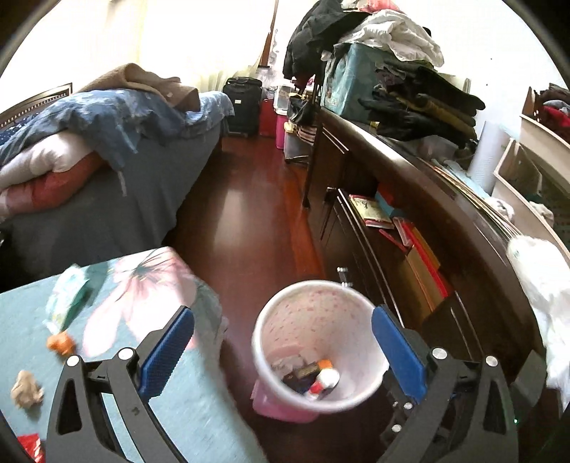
The distance between the camera and pixel (125,171) comes out to 419 millimetres.
The distance of pixel (135,164) from pixel (301,211) is about 1021 millimetres.
Looking at pixel (301,211) and pixel (174,346), the one further back is pixel (301,211).
The extra depth of pixel (135,164) over pixel (430,185) is 142 millimetres.
A string stretched from pixel (174,346) to pixel (254,61) would measure 2945 millimetres.
Straight-line distance, pixel (430,185) to pixel (145,81): 757 millimetres.
